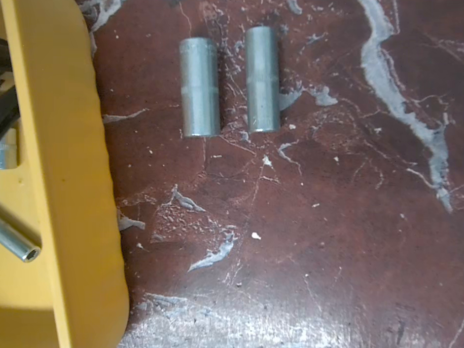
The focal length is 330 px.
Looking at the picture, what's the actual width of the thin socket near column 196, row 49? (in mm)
19

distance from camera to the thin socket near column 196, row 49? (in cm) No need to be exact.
17

